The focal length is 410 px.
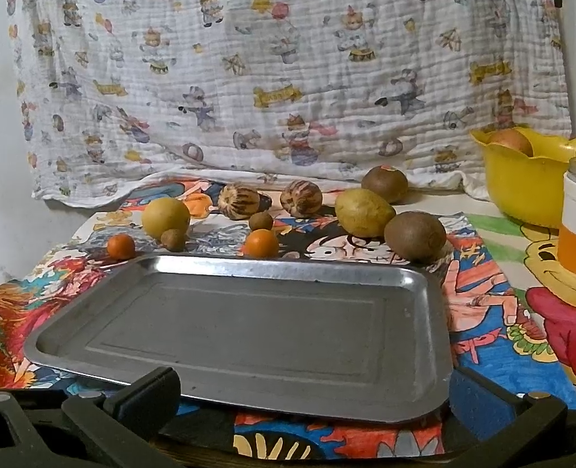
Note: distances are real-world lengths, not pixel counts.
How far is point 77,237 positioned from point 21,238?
522 millimetres

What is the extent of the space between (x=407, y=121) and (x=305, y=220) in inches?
8.33

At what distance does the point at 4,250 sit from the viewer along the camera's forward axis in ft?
3.036

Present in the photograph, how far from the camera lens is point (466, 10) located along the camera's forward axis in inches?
19.00

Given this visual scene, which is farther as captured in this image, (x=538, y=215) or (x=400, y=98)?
(x=400, y=98)

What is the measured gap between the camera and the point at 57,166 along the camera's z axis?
2.435 feet

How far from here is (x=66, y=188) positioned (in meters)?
0.755

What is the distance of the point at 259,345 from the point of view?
289 millimetres

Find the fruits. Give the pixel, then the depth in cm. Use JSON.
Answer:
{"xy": [362, 212], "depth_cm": 44.2}

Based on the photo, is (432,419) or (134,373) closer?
(432,419)

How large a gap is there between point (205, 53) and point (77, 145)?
31.8 cm

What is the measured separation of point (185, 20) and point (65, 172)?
0.382m

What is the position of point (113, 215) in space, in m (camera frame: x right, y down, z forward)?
(-0.258, -0.032, 0.580)

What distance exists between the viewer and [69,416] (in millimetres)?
71

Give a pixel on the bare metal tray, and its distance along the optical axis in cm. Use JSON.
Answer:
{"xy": [254, 331], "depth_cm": 30.6}

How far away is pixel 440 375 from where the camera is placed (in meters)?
0.214

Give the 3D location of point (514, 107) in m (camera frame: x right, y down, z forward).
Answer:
(0.331, -0.196, 0.532)

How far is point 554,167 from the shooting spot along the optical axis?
373 mm

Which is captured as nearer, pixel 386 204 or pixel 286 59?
pixel 386 204
